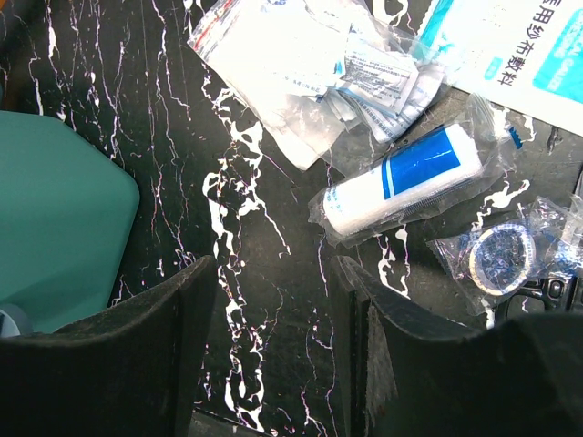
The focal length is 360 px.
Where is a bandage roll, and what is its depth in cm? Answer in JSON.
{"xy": [442, 159], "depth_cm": 17.3}
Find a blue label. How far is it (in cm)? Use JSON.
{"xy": [559, 76], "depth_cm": 16.8}
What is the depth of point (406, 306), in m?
0.089
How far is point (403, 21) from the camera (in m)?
0.198
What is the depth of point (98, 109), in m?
0.326
